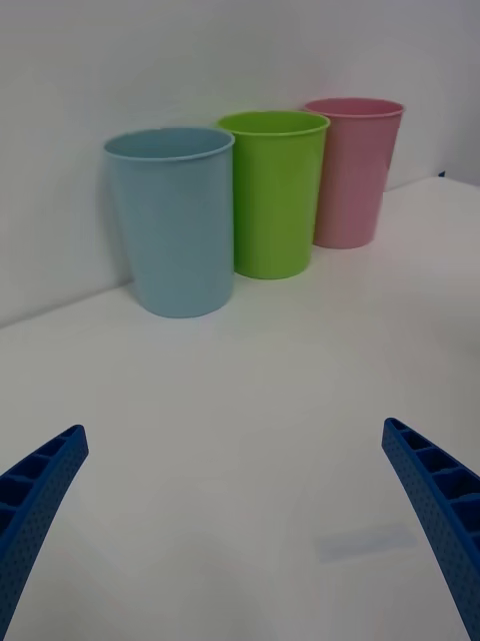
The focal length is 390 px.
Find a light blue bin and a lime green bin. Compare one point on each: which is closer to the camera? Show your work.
Light blue bin: pixel (180, 230), depth ~ 48.5 cm
Lime green bin: pixel (273, 201), depth ~ 56.2 cm
Compare the depths: 48.5 < 56.2
Closer: light blue bin
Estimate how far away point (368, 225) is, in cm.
71.0
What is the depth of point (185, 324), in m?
0.557
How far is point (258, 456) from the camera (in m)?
0.375
